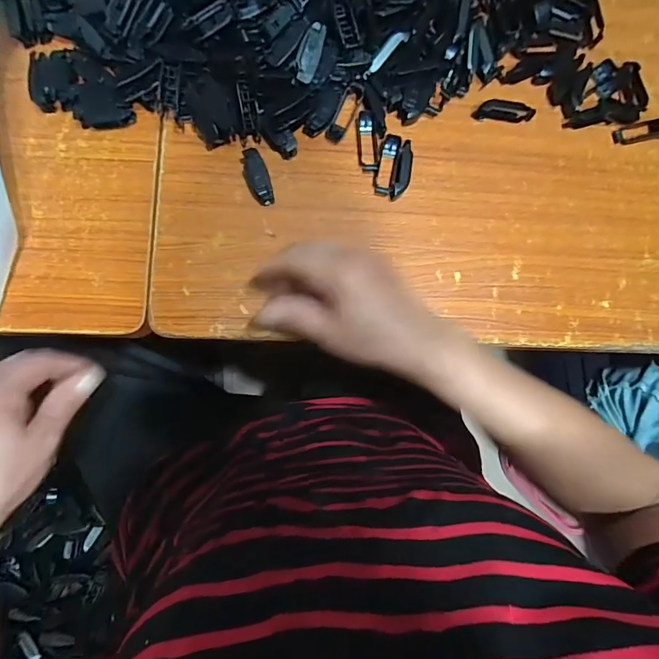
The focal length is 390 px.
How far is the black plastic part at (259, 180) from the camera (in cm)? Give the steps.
Opposite edges: (247, 148), (266, 206)
Actual size ≈ 5.6 cm
Size in pixels = √((266 - 247)² + (206 - 148)²) = 61 px
Distance = focal length · actual size / size in pixels = 390 · 5.6 / 61 = 35.8 cm
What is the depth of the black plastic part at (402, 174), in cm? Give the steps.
Opposite edges: (408, 139), (396, 199)
Actual size ≈ 5.8 cm
Size in pixels = √((408 - 396)² + (199 - 139)²) = 61 px
Distance = focal length · actual size / size in pixels = 390 · 5.8 / 61 = 37.1 cm
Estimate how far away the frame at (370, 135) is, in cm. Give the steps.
Opposite edges: (365, 110), (369, 172)
Actual size ≈ 6.0 cm
Size in pixels = √((369 - 365)² + (172 - 110)²) = 62 px
Distance = focal length · actual size / size in pixels = 390 · 6.0 / 62 = 37.7 cm
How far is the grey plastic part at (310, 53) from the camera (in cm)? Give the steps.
Opposite edges: (318, 22), (300, 82)
Actual size ≈ 5.5 cm
Size in pixels = √((318 - 300)² + (82 - 22)²) = 63 px
Distance = focal length · actual size / size in pixels = 390 · 5.5 / 63 = 34.0 cm
